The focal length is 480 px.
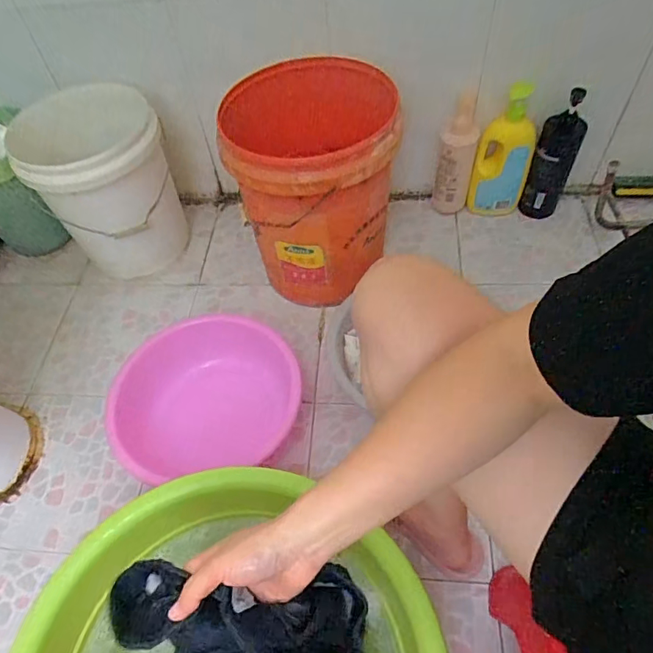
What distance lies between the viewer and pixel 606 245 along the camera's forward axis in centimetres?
110.8

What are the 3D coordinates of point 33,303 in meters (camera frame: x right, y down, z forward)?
(-0.663, -0.049, 1.069)

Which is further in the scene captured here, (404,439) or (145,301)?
(145,301)

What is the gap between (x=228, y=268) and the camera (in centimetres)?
112.2

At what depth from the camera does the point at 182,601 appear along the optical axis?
1.192ft

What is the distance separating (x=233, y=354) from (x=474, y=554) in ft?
1.76

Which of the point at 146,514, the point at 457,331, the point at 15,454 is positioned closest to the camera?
the point at 457,331

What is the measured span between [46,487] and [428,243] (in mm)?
987

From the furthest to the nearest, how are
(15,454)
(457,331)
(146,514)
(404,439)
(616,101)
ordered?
(616,101), (15,454), (146,514), (457,331), (404,439)

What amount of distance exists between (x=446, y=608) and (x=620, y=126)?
3.383ft

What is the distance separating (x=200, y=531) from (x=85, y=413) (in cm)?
41.3

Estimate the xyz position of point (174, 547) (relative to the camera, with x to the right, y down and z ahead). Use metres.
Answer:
(-0.215, 0.312, 0.644)

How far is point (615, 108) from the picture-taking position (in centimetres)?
102.0

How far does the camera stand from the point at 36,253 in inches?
45.15

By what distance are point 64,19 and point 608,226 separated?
1.20 metres

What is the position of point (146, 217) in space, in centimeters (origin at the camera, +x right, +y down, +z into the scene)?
(-36.0, -21.4, 96.1)

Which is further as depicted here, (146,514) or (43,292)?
(43,292)

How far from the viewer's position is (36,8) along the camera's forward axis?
0.91 m

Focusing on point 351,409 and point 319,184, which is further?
point 351,409

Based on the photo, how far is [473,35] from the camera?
0.80 meters

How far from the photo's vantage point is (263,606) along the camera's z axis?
0.39 m

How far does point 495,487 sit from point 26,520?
778 mm

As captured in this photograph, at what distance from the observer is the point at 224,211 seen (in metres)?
1.22
